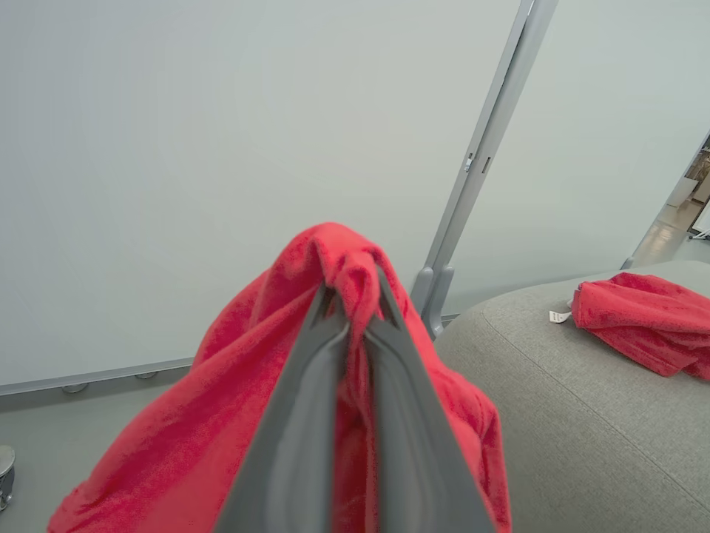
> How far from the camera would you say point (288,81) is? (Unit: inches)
The range from the camera to point (288,81) is 18.5 in.
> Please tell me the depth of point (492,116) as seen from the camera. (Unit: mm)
Seen from the camera, point (492,116) lies at a depth of 690 mm.
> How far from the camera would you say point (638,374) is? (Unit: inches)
From the lens, point (638,374) is about 17.0 in away.
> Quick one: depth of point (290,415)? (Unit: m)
From the viewpoint of this photo, point (290,415) is 0.063 m away.
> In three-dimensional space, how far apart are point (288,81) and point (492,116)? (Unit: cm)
Between point (288,81) and point (492,116), the distance is 42.0 cm.
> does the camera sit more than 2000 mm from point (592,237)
no
